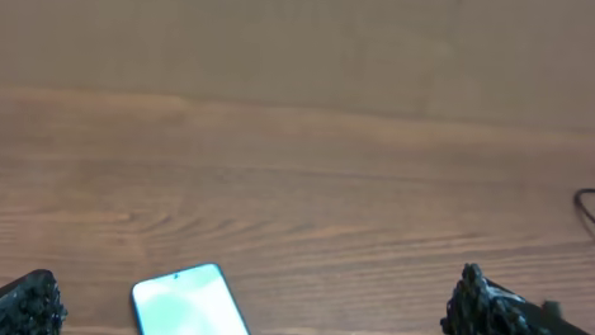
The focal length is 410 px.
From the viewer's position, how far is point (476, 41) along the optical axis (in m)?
0.61

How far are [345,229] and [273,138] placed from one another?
0.573 feet

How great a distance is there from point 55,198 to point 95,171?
0.05 meters

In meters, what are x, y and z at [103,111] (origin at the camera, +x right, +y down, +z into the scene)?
(-0.263, -0.076, 0.535)

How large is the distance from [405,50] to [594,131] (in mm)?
381

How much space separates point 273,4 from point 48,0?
29.4cm

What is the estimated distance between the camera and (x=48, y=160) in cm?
43.7

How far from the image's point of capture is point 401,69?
0.62 metres

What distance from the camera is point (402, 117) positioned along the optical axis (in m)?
0.66

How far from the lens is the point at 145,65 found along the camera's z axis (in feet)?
1.86

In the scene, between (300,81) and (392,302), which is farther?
(300,81)

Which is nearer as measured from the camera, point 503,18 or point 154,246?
point 154,246

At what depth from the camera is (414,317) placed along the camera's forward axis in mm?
363

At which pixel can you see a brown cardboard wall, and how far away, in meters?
(261,8), 0.544 meters

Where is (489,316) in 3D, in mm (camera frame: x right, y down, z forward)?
(39, 30, 89)

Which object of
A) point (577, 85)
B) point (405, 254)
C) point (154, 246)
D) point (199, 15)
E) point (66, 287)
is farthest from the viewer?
point (577, 85)

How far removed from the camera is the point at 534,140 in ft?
2.21

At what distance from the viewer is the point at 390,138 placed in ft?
1.98
